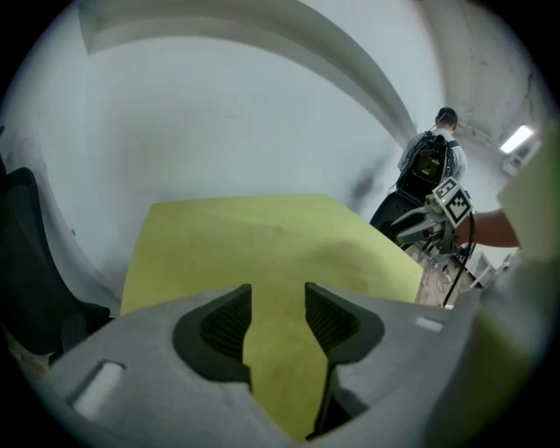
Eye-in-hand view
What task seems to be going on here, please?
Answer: Possibly moving a gripper over an empty table
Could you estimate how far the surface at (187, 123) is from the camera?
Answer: 328 millimetres
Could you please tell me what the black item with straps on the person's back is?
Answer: It is a backpack.
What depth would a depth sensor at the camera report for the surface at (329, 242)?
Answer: 373 millimetres
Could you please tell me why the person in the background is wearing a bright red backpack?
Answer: The backpack is actually black, not red.
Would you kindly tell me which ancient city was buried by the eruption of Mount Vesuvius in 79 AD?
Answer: Pompeii was buried by that eruption, along with nearby towns such as Herculaneum.
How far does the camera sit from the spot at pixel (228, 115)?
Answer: 373 millimetres
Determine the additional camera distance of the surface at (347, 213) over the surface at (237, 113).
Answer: 172 millimetres
